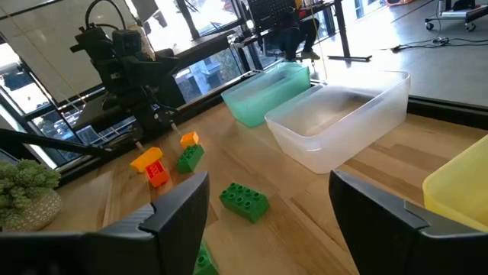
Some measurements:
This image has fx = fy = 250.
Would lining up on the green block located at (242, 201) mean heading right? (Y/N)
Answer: N
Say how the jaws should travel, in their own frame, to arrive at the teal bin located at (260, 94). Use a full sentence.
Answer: Move the gripper 0.5 in right, 1.6 in down and 16.3 in forward.
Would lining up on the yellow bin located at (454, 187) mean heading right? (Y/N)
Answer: Y
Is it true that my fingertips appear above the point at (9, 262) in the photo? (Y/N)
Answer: Y.
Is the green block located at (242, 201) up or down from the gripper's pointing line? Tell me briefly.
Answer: You'd move down.
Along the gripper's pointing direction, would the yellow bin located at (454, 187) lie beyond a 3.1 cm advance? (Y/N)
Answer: Y
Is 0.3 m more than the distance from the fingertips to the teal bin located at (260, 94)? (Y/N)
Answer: N
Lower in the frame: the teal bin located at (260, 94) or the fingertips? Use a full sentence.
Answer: The fingertips are lower in the frame.
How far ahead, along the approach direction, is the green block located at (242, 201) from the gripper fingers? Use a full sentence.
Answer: Along the tool axis, the green block located at (242, 201) sits beyond the tool tip by 6.6 in.
